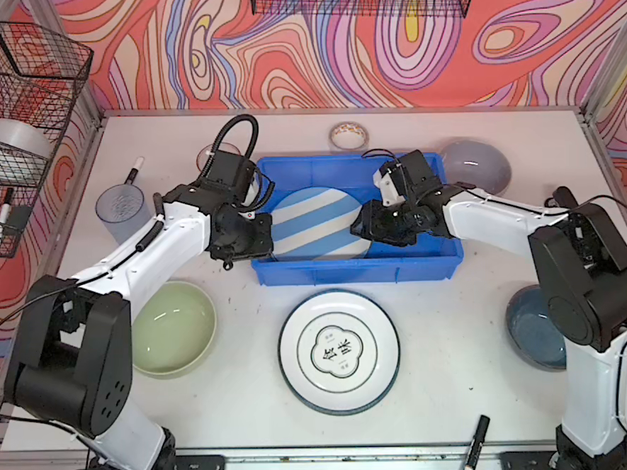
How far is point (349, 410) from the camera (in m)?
0.780
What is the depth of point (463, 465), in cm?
76.5
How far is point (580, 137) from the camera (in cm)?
121.4
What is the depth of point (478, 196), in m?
0.711
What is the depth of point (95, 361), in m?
0.445
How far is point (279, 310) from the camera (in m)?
0.909
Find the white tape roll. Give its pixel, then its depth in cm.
(1, 148), 70.8 cm
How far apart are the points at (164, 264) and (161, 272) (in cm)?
0.8
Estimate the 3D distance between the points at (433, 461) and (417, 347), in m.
0.166
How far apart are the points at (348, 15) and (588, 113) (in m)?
0.654
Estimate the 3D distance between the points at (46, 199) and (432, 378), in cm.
82.3
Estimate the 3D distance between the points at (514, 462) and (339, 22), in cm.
85.5
